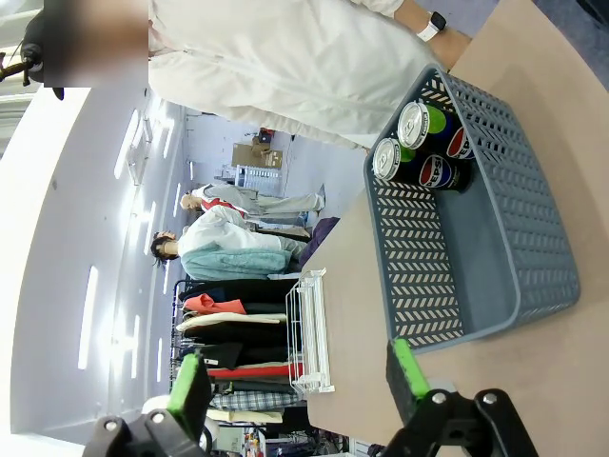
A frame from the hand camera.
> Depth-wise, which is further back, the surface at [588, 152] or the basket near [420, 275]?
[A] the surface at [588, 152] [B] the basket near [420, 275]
[B]
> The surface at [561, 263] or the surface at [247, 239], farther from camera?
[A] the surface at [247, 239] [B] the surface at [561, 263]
[A]
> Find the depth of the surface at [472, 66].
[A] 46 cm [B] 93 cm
[A]
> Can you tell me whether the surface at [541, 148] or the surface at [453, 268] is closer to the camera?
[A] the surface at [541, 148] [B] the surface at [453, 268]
[A]
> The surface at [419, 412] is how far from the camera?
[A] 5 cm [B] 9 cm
[B]
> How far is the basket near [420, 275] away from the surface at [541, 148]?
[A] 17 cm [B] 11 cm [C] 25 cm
[C]
